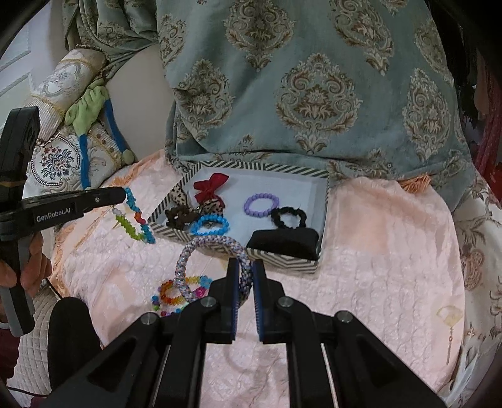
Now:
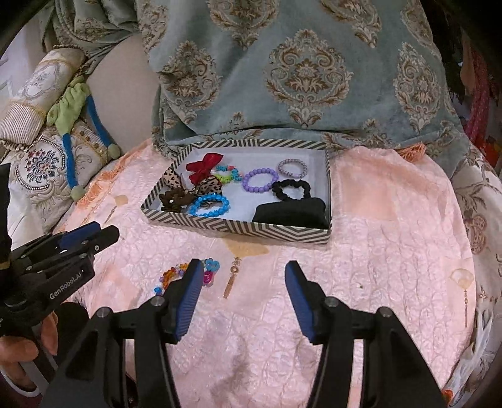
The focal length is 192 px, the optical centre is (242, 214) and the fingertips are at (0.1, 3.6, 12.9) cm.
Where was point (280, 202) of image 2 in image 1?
[275, 229]
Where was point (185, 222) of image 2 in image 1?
[187, 239]
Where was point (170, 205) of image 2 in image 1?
[175, 221]
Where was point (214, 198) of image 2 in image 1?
[215, 219]
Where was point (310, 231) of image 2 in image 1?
[298, 261]
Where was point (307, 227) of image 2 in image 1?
[296, 257]
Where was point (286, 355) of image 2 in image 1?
[260, 371]
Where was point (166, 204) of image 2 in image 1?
[170, 220]
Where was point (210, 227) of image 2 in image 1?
[208, 246]
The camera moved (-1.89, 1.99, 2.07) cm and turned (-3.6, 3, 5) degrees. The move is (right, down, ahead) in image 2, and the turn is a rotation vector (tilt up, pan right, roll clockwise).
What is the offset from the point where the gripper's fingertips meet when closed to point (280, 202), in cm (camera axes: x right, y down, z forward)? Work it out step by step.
Same point in image 1: (275, 229)
Lens distortion: small
Corrected for the turn = (275, 229) rotated by (3.6, -3, -5) degrees = (265, 214)
Disparity in x = 265 - 280 = -15 px
Pixels from centre = 265 - 242 = 23 px
Depth = (focal length * move right - pixels from centre * move ahead) / disparity = (192 * (-1.89) - 23 * 2.07) / (-15) = (-362.88 - 47.61) / (-15) = -410.49 / (-15) = 27.4 cm
Right of the camera = (x - centre x) * depth / focal length = (280 - 242) * 27.4 / 192 = 5.4 cm
Down from the camera = (y - centre y) * depth / focal length = (202 - 214) * 27.4 / 192 = -1.7 cm
From the fingertips = (right, down, depth) - fingertips = (5.4, -1.7, 27.4) - (0.1, 3.6, 12.9) = (5.3, -5.3, 14.5) cm
Between the fingers? no
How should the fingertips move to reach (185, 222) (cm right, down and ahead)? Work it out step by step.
Same point in image 1: (187, 239)
Lens distortion: too large to triangulate
Estimated depth: about 30.8 cm
Right of the camera: about -9.4 cm
Down from the camera: about 1.3 cm
From the fingertips = (right, down, depth) - fingertips = (-9.4, 1.3, 30.8) - (0.1, 3.6, 12.9) = (-9.5, -2.3, 17.9) cm
Between the fingers? no
